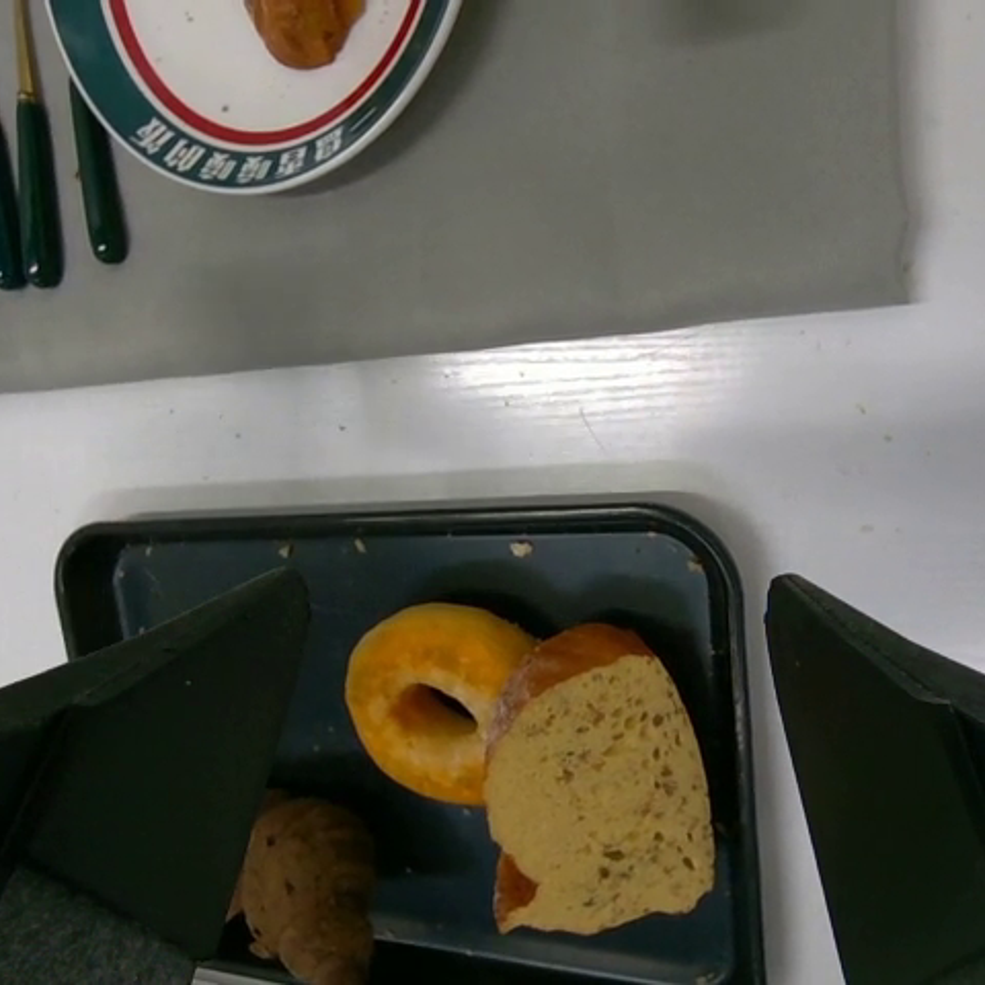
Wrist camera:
How far must the fingertips go to be at the doughnut, in metres?

0.188 m

How far left/right must the TCP travel to sit in line with the bread slice near (598,799), in metres?

Right 0.018 m

Should you shift left or right to be lined up with the black tray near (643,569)?

Right

